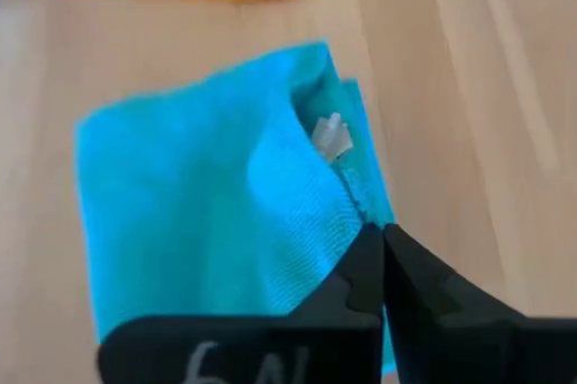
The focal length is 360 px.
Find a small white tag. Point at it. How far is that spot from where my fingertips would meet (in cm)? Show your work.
Where the fingertips would meet: pixel (374, 249), depth ≈ 10.9 cm
Small white tag: pixel (330, 132), depth ≈ 14.8 cm
Forward = object depth - fingertip depth = 14.8 - 10.9 = 3.9 cm
Right of the fingertips ≈ -1.4 cm
Down from the fingertips ≈ -4.1 cm
Straight-line distance = sqrt(forward^2 + right^2 + down^2) = sqrt(3.9^2 + (-1.4)^2 + (-4.1)^2) = 5.8 cm
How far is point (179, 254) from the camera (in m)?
0.164
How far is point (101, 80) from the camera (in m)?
0.201
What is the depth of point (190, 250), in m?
0.165
